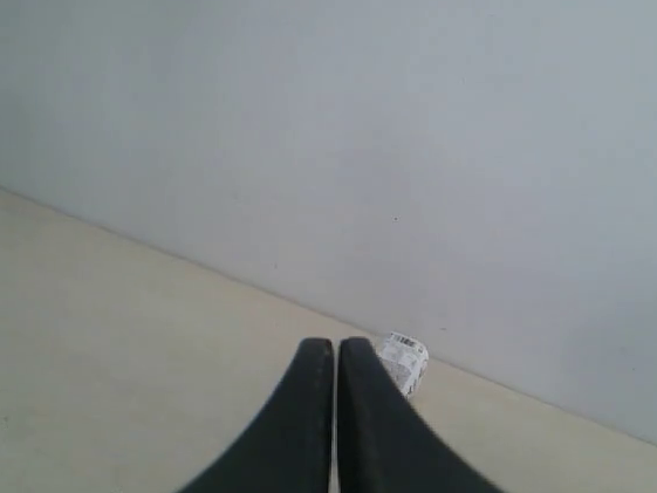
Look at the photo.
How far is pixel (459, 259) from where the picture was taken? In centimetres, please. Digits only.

70

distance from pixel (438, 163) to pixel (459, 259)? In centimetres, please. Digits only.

12

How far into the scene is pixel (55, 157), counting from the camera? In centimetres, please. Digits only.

92

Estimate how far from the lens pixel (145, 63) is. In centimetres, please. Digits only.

79

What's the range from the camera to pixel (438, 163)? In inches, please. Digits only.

26

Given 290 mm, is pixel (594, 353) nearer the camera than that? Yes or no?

no

